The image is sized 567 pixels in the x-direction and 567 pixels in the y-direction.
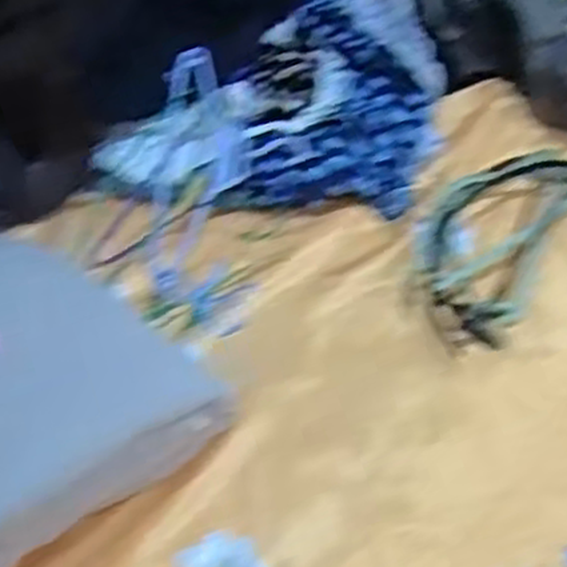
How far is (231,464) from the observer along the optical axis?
911 mm

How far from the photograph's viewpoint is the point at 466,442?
0.938 metres

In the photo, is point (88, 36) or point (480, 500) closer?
point (480, 500)

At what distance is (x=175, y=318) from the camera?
1078 mm

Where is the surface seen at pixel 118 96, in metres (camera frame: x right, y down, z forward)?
(-0.260, -0.293, 1.400)

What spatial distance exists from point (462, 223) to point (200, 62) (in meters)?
0.454

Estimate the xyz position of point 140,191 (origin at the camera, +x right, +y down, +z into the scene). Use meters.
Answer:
(-0.195, -0.126, 1.216)

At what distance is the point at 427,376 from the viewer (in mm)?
995

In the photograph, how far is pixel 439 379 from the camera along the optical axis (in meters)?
0.993

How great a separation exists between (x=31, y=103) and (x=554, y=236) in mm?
727

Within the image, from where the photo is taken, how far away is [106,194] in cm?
127.0

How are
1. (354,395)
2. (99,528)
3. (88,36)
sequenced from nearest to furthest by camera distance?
(99,528), (354,395), (88,36)

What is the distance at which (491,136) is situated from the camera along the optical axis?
1300 millimetres

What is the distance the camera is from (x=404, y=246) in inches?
44.38

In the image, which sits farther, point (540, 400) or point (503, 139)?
point (503, 139)

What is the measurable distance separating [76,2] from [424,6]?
54.3 cm

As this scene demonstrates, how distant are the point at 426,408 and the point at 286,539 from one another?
22.0 cm

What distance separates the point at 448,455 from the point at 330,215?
405 millimetres

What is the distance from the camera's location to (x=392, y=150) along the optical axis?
4.102 feet

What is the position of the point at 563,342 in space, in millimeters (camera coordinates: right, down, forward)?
(318, 67, 1008)

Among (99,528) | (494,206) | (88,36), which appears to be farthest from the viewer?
(88,36)

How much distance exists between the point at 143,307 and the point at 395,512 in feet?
1.352

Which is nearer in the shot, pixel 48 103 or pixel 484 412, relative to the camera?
pixel 484 412
